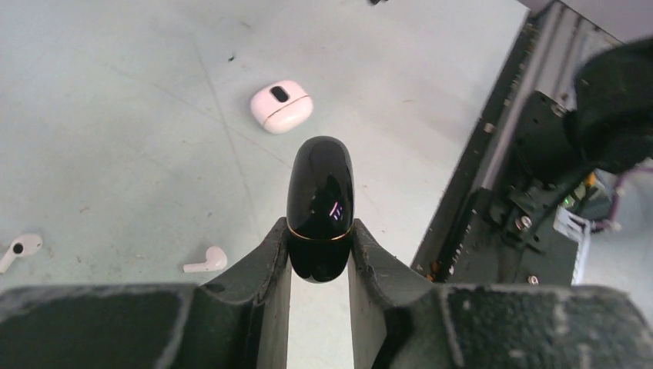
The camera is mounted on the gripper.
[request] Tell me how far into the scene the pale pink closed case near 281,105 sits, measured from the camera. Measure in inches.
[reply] approx. 11.5 inches
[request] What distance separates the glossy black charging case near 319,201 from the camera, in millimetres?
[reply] approx. 107 millimetres
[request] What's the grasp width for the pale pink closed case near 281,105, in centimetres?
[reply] approx. 5.3 centimetres
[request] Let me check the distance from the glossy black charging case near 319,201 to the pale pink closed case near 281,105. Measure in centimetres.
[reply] approx. 20.5 centimetres
